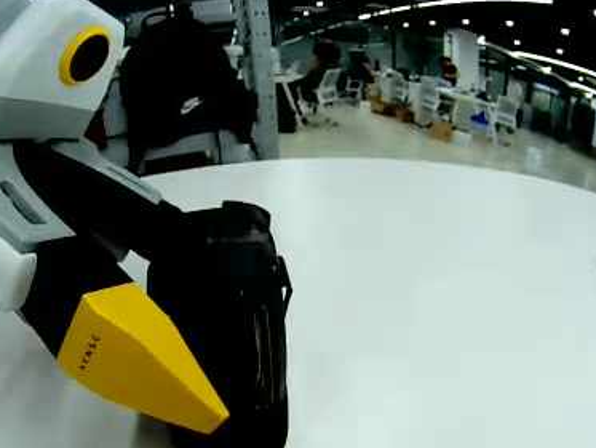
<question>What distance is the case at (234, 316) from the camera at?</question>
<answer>102 mm</answer>
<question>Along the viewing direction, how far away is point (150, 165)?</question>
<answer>903 mm</answer>
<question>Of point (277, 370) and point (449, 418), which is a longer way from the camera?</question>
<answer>Point (449, 418)</answer>
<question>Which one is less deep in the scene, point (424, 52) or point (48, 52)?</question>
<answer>Point (48, 52)</answer>
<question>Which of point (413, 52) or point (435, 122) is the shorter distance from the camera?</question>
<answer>Point (435, 122)</answer>
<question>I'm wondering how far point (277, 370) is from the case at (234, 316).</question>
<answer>25 mm</answer>
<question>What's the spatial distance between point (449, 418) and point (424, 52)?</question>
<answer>5672 mm</answer>
